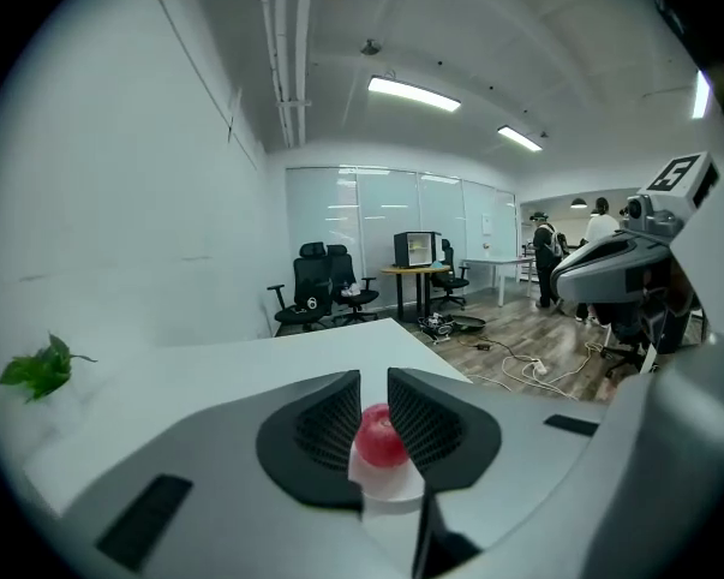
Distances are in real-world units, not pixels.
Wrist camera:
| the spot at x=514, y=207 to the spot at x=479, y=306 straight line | 323 cm. |
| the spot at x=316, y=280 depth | 215 cm. |
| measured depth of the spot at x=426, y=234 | 231 cm. |
